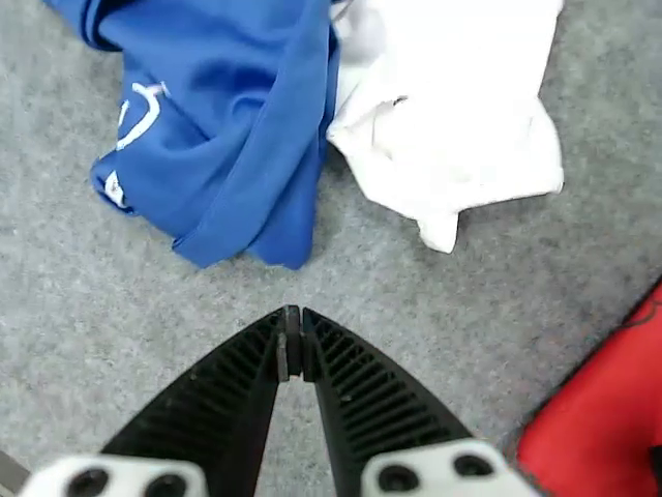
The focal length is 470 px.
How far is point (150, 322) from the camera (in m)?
0.258
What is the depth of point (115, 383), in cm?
26.6
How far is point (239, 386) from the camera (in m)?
0.099
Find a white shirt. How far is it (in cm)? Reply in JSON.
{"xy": [455, 115], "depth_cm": 21.0}
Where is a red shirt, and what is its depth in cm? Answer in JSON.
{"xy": [600, 436], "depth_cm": 25.8}
